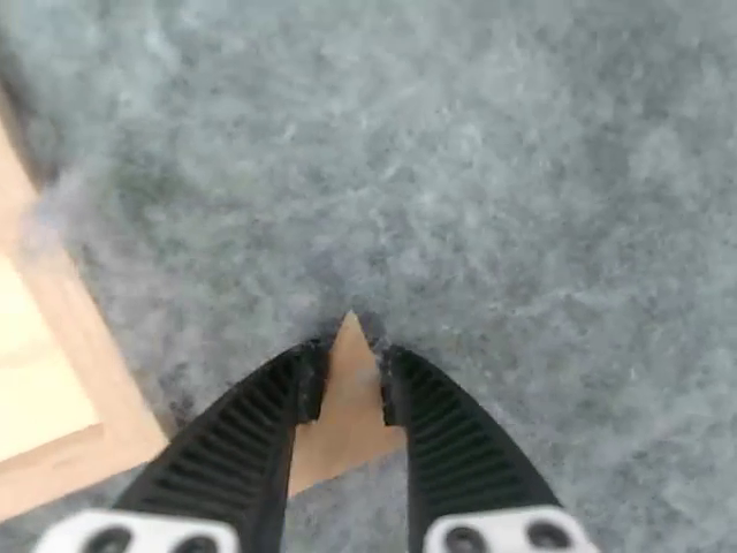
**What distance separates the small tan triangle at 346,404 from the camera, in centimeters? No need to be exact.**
13 centimeters.

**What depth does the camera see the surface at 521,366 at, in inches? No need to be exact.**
5 inches.

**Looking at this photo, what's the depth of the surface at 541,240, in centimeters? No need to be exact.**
13 centimeters.

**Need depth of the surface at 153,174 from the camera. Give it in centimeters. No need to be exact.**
11 centimeters.

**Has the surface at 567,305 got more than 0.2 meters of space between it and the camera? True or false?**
False.

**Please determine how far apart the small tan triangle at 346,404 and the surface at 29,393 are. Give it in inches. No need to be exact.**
3 inches.

